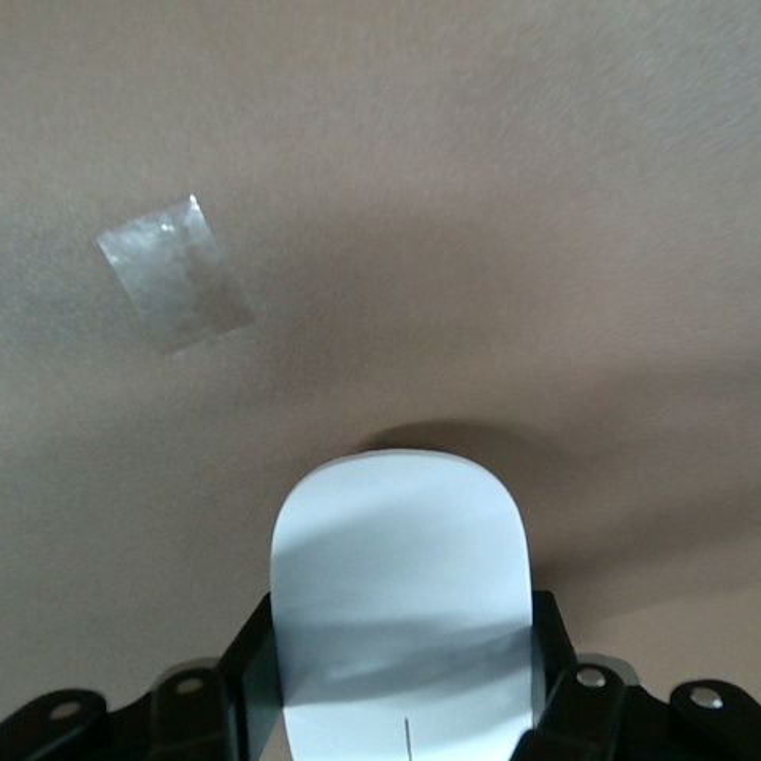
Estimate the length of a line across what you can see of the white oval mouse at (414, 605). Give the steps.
True size ≈ 5.8 cm
Endpoints: (273, 605), (530, 605)
Apparent size = 530 − 273 = 257 px
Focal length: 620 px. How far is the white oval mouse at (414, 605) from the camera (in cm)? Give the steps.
Depth = focal length × true size ÷ apparent size = 620 × 5.8 ÷ 257 = 14.0 cm
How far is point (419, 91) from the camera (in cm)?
12.4
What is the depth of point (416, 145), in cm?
12.7
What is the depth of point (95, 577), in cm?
15.9
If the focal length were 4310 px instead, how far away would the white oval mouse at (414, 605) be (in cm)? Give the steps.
Depth = focal length × true size ÷ apparent size = 4310 × 5.8 ÷ 257 = 97.3 cm
